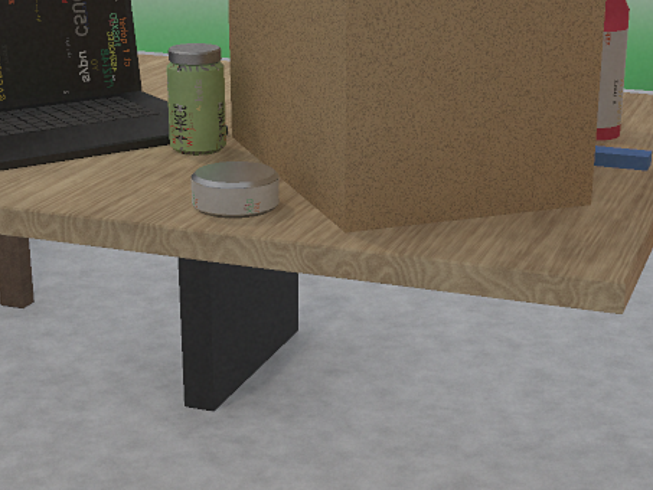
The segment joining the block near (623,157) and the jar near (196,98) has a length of 0.47 metres.
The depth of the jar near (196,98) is 1.47 metres.
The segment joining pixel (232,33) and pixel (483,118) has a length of 0.39 metres.
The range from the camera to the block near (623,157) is 1.44 metres.
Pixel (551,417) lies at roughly 2.77 metres from the camera.
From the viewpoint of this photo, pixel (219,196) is 1.27 metres away.
